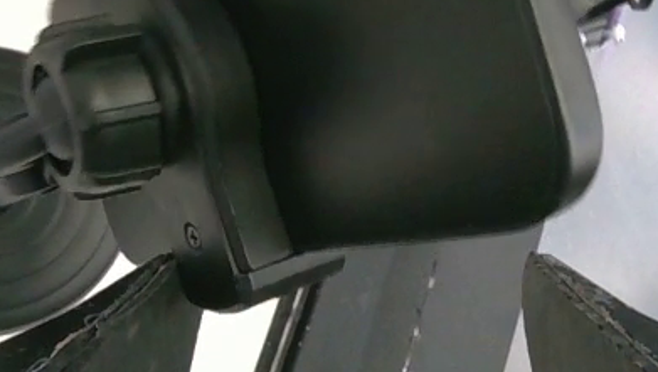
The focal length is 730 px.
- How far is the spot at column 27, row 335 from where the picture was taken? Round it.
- 0.10 m
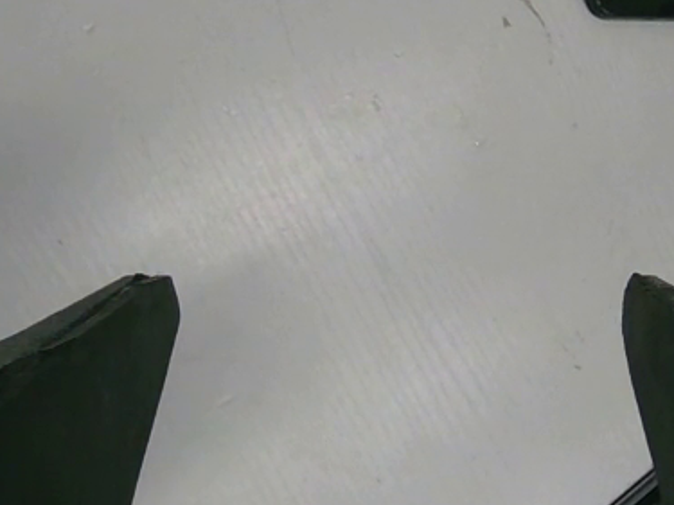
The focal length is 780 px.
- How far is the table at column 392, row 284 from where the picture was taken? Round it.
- 0.35 m
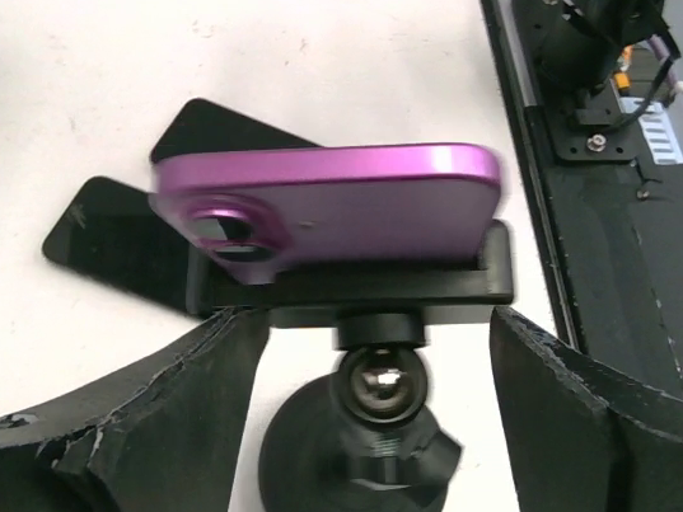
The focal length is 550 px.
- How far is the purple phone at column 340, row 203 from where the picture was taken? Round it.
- 0.12 m
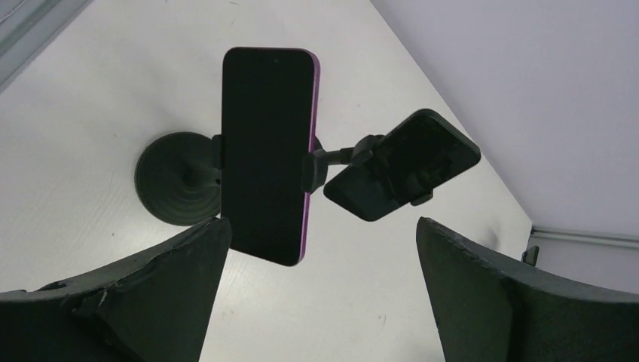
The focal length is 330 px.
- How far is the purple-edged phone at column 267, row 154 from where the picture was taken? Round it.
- 0.23 m
